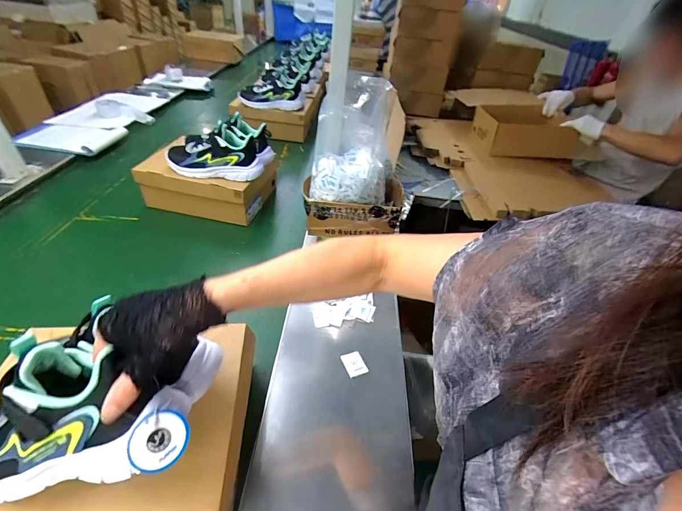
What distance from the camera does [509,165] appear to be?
49.15 inches

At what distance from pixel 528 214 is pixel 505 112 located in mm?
639

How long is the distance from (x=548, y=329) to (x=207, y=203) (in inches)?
34.89

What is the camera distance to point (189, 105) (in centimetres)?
177.4

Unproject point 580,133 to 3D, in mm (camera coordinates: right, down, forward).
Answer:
(908, -462, 1223)

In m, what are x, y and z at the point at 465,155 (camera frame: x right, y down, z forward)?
(0.491, -0.392, 1.270)

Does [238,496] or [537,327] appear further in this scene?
[238,496]

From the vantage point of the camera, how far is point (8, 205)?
0.88m

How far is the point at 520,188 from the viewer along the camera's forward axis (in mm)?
1274

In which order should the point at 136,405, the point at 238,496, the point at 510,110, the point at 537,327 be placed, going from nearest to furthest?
the point at 537,327 → the point at 136,405 → the point at 238,496 → the point at 510,110

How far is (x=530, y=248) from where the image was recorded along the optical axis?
223 mm

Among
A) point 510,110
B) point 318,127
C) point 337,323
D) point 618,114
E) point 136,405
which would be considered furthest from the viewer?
point 510,110

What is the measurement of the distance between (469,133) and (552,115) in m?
0.40

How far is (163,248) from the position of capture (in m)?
0.88

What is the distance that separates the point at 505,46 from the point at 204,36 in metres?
1.89

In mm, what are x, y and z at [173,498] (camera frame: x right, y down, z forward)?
(-181, 262, 348)

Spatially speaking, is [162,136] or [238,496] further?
[162,136]

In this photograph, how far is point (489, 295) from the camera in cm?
24.3

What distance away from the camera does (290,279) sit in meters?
0.32

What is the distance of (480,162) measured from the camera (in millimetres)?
1247

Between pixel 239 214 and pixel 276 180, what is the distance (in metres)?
0.24

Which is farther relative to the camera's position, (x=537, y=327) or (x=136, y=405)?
(x=136, y=405)

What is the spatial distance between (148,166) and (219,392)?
2.341ft
